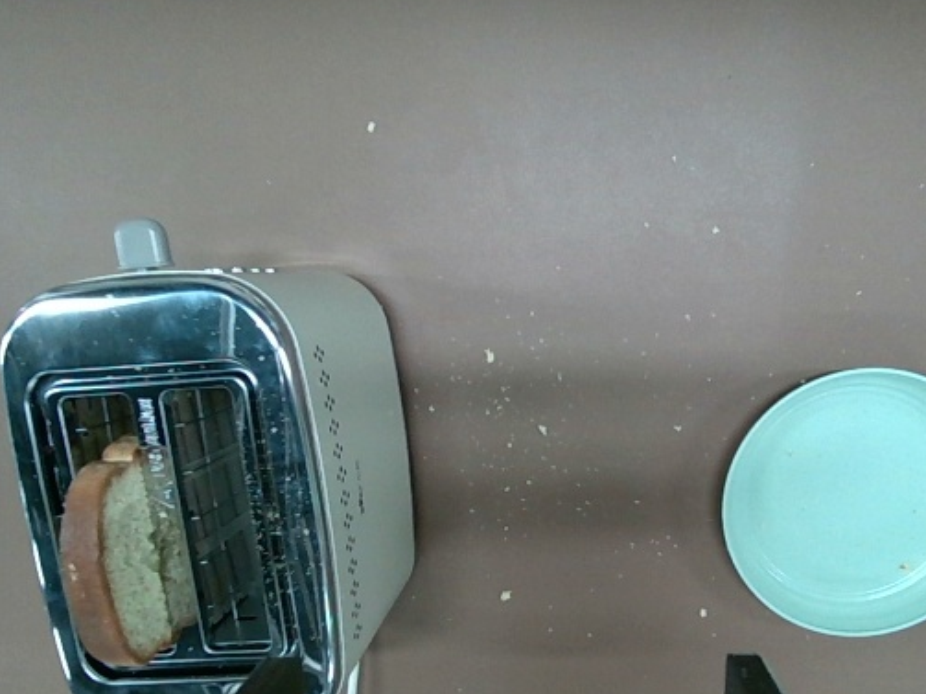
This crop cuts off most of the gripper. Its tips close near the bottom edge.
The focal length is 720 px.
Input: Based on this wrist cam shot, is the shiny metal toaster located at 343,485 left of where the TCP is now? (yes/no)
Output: yes
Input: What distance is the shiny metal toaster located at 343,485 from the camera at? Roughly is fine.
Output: That's 38 cm.
